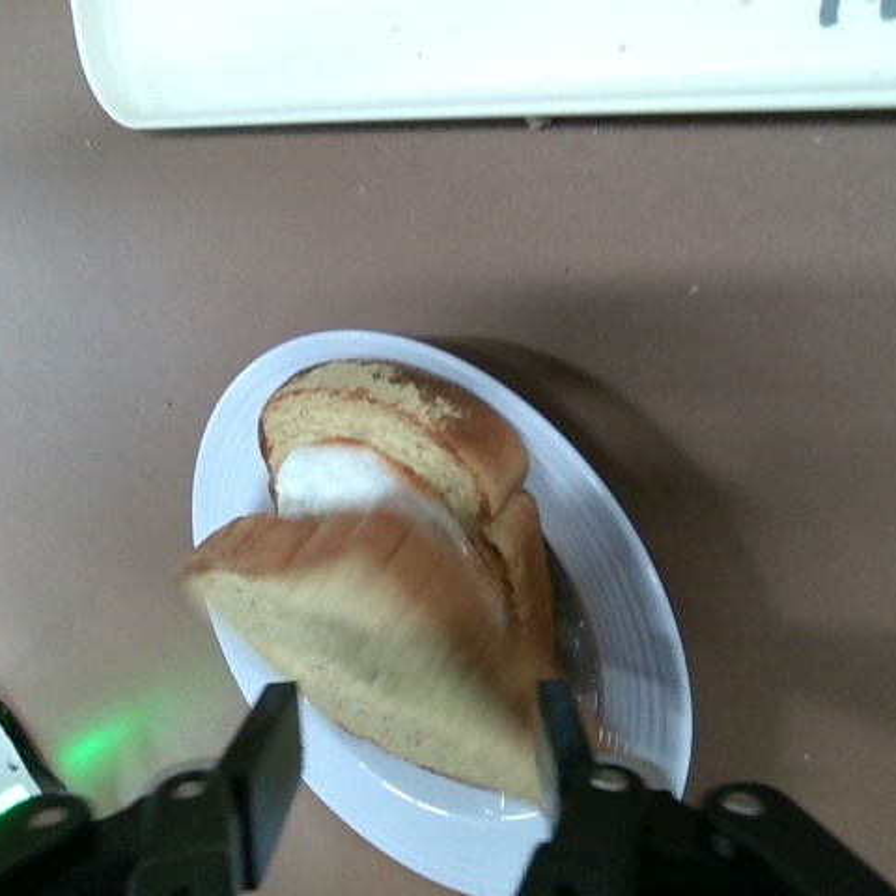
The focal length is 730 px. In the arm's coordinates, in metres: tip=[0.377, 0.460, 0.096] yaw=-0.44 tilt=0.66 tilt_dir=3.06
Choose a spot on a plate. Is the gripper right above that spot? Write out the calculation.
Plate: pixel (620, 598)
Where the gripper would land: (552, 596)
Gap right in the picture ≈ 0.019 m
Gap up in the picture ≈ 0.004 m
Picture right, in the arm's axes = (cos(yaw), sin(yaw)) = (cos(-0.44), sin(-0.44)) = (0.905, -0.426)
Picture up, in the arm's axes = (-sin(yaw), cos(yaw)) = (0.426, 0.905)
Move = gap right × picture right + gap up × picture up = 0.019 × (0.905, -0.426) + 0.004 × (0.426, 0.905) = (0.019, -0.004) m
Target = tip + move = (0.377, 0.460) + (0.019, -0.004) = (0.396, 0.456) m
Length of the move = √(0.019² + (-0.004)²) = 0.019 m
Lined up (within 0.02 m)? 0.019 < 0.02, so yes
